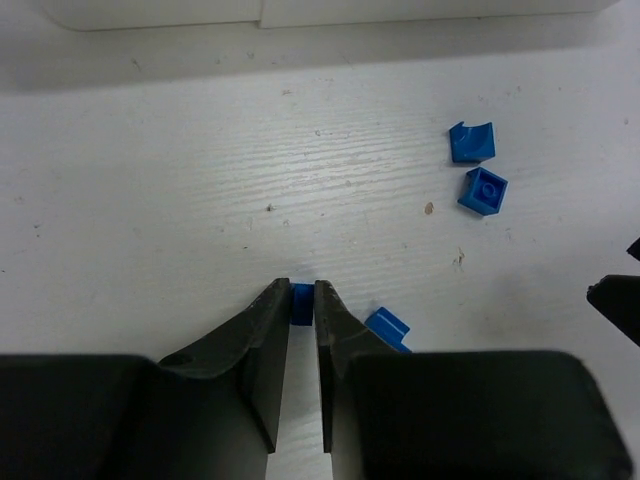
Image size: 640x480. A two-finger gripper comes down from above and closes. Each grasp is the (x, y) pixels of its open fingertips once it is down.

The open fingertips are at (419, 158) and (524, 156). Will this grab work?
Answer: No

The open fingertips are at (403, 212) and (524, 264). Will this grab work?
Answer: No

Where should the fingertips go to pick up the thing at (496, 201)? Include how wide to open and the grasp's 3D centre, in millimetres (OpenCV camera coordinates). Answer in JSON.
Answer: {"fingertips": [[433, 171], [521, 213]], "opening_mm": 49, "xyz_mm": [71, -24, 177]}

